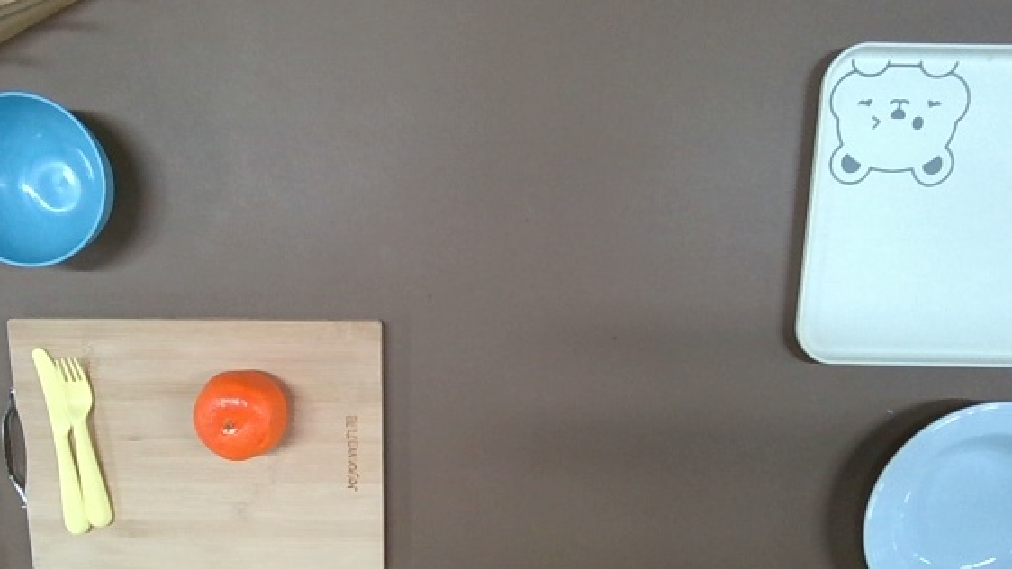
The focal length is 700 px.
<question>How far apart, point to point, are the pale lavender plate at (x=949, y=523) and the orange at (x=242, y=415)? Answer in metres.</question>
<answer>about 0.639 meters</answer>
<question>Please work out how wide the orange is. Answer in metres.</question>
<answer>about 0.078 meters</answer>
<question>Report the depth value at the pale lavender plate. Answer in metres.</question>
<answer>about 0.634 meters</answer>
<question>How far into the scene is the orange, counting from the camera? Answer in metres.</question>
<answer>about 0.561 meters</answer>
